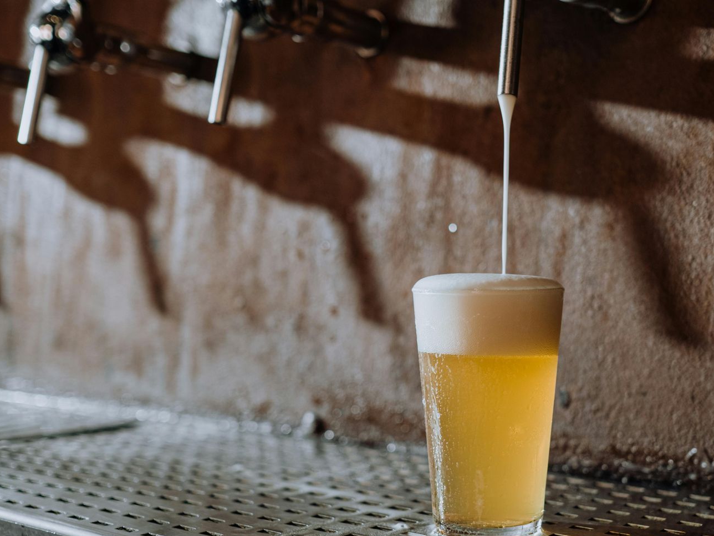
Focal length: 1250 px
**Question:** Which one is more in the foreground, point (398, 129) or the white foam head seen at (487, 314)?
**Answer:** the white foam head seen at (487, 314)

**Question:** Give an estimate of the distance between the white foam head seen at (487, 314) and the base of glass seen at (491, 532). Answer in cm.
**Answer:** about 12.8cm

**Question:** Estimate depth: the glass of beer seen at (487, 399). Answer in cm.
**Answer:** about 70.3cm

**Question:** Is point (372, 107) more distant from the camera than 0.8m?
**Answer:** yes

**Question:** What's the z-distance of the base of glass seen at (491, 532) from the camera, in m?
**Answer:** about 0.722m

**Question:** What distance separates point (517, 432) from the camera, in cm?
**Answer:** about 70.9cm

